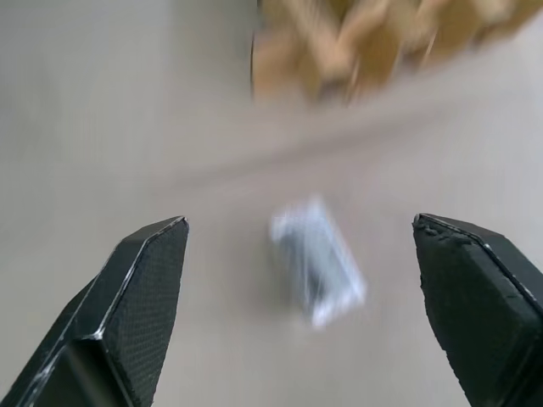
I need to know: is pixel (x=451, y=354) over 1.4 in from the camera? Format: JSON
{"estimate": true}
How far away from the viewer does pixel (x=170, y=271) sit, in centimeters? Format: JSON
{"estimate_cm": 9}
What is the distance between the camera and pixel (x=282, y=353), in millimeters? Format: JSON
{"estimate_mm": 134}
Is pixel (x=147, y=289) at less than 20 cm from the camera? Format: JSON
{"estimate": true}
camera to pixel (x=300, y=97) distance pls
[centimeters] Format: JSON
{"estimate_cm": 19}
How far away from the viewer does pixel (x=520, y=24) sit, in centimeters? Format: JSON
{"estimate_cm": 18}
